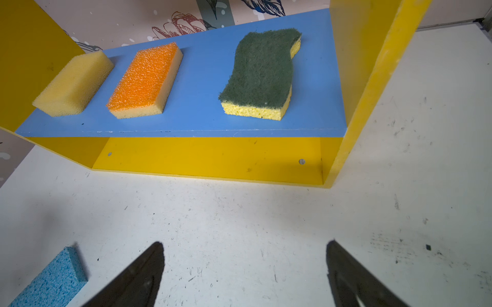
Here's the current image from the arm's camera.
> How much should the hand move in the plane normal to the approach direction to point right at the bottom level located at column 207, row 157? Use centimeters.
It's 7.5 centimetres left and 7.1 centimetres down in the gripper's frame.
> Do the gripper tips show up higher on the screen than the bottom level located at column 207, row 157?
No.
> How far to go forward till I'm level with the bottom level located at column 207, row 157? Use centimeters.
I'd say 23.4 centimetres.
